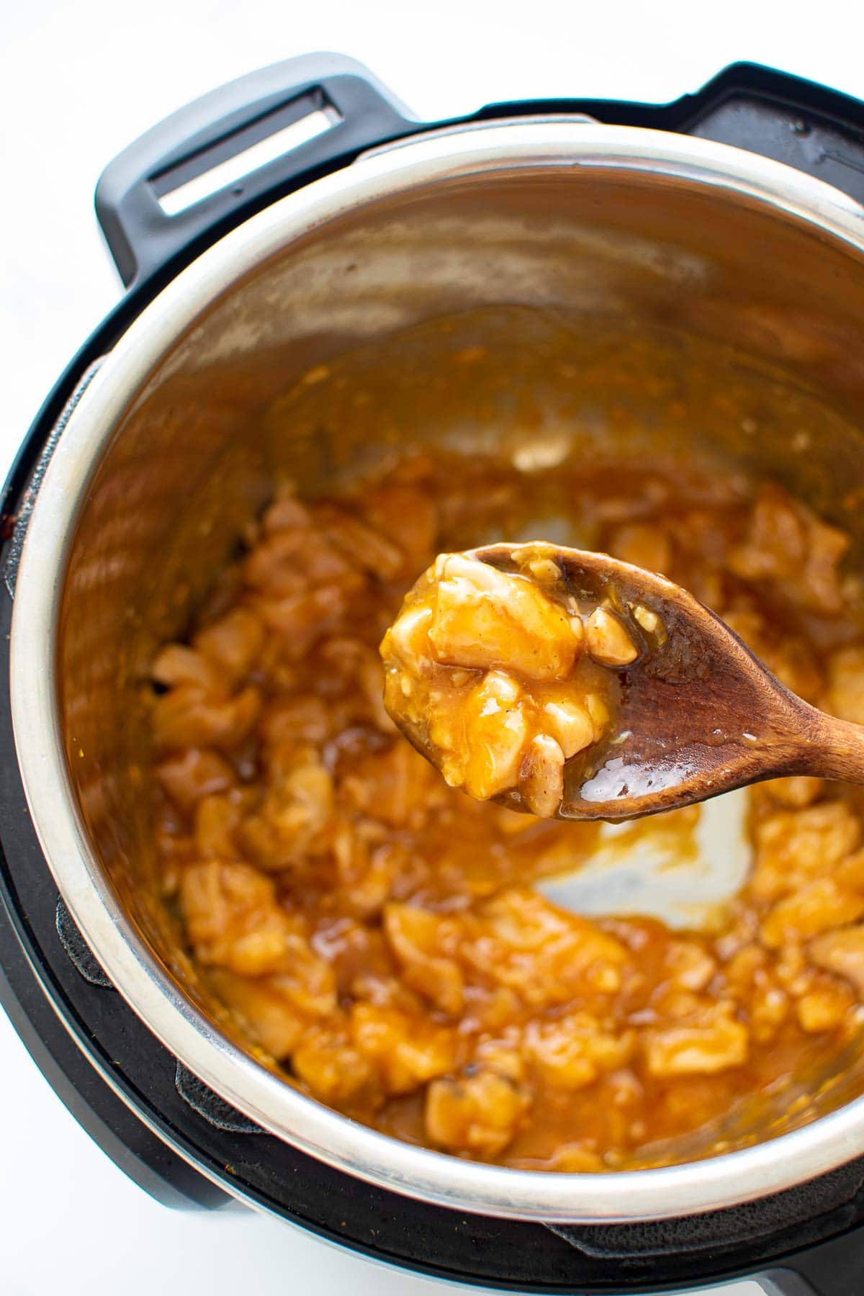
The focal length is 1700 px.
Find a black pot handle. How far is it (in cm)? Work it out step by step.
Pixel: (231, 136)
Opposite edges: (104, 230), (376, 79)
Span in pixels = √((376 − 104)² + (230 − 79)²) = 311 px
Real span ≈ 8.2 cm
Depth = focal length × real span / span in pixels = 1700 × 8.2 / 311 = 44.8 cm
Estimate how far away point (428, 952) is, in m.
0.511
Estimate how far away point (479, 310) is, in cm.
50.1
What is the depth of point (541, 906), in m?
0.522
